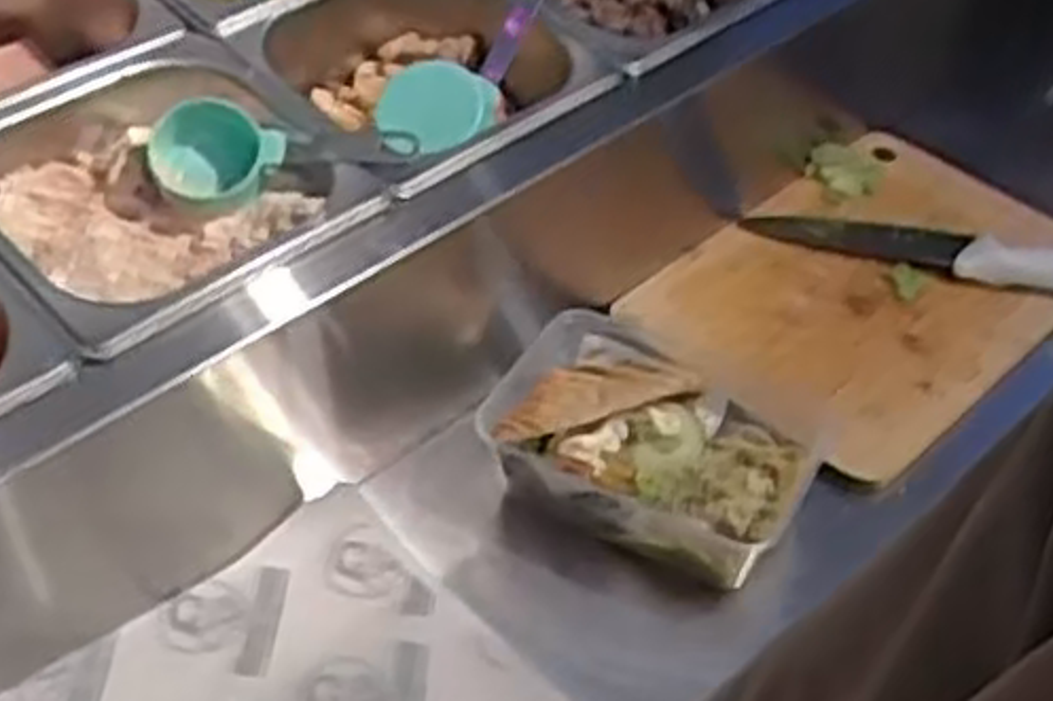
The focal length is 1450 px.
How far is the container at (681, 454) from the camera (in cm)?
78.5
